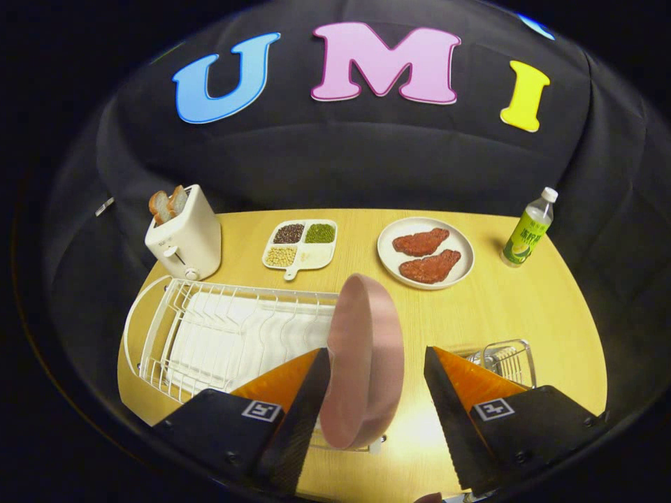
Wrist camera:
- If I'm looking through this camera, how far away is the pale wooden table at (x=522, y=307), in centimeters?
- 31.2 cm
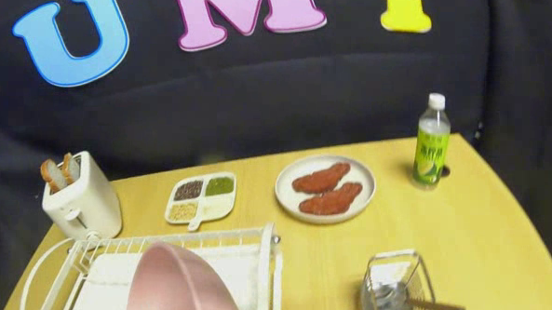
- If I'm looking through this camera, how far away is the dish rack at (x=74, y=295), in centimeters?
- 42.0 cm
